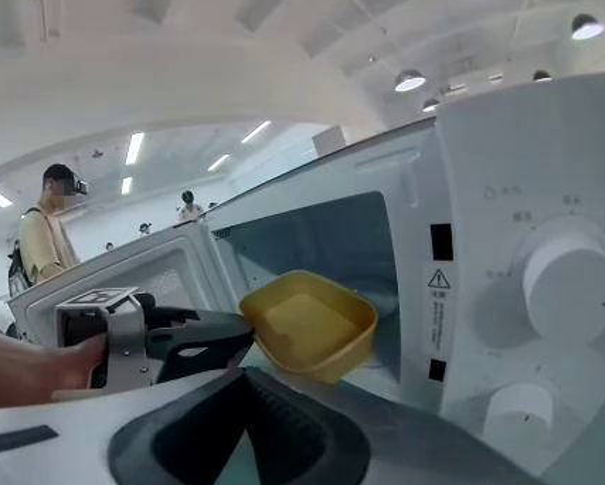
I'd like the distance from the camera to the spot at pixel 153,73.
5.2 ft
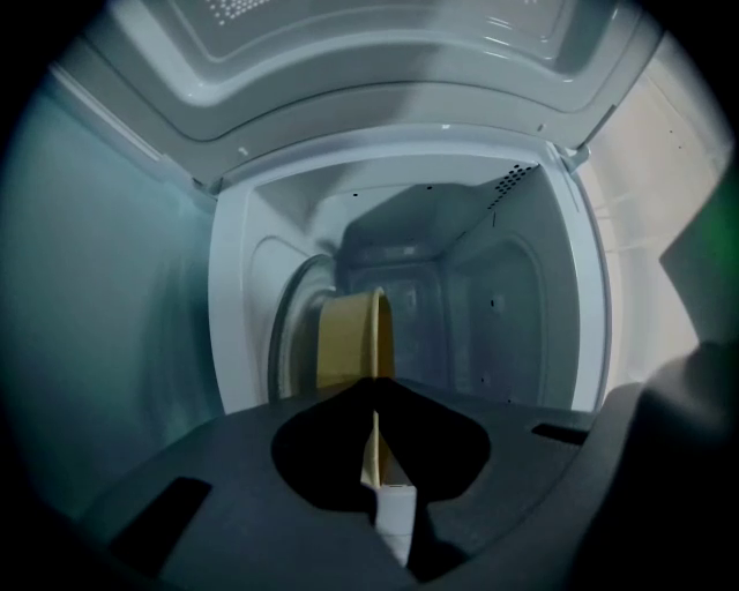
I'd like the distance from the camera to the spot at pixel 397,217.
0.6 ft
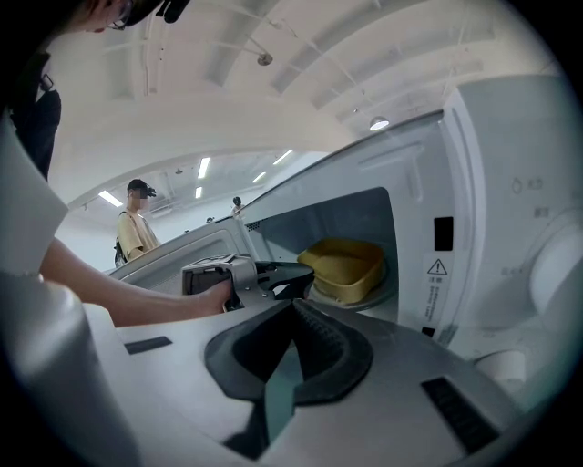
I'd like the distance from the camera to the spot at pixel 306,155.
16.4 ft
